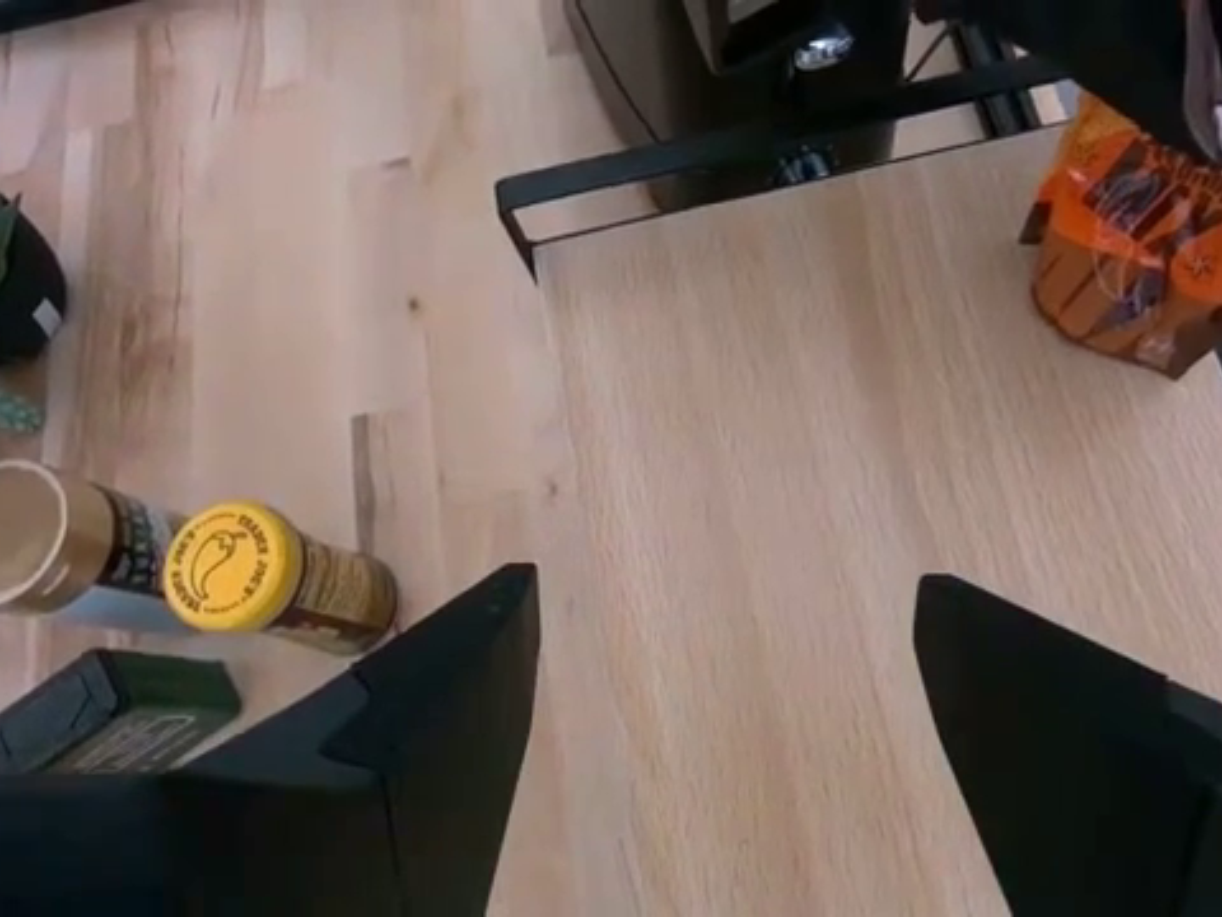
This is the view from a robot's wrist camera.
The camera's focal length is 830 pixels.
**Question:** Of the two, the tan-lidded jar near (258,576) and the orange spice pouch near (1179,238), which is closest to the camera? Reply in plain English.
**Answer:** The orange spice pouch is closer.

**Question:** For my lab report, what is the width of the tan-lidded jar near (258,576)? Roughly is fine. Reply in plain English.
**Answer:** About 4 cm, judging by the image.

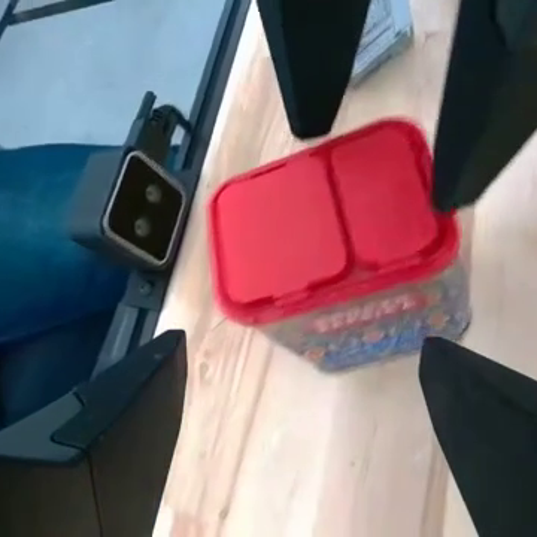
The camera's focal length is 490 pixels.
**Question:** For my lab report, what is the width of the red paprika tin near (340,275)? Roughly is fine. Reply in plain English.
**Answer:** About 6 cm, judging by the image.

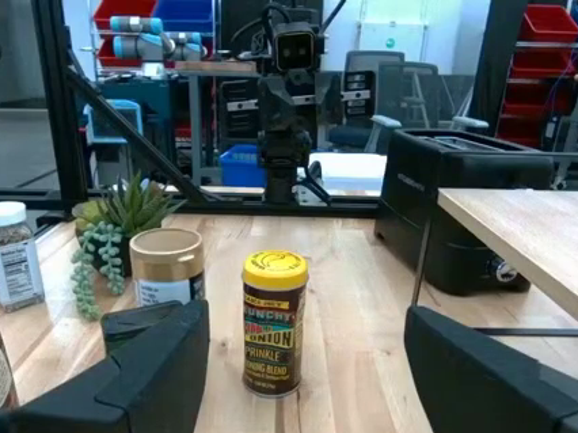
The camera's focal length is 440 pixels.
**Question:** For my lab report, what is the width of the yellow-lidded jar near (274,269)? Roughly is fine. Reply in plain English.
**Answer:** About 4 cm, judging by the image.

